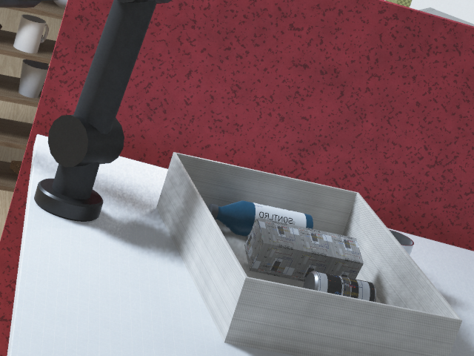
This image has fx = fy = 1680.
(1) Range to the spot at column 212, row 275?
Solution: 2.91 m.
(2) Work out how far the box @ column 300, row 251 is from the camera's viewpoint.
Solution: 3.12 m.
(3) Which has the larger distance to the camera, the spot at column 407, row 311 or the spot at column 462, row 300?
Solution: The spot at column 462, row 300.
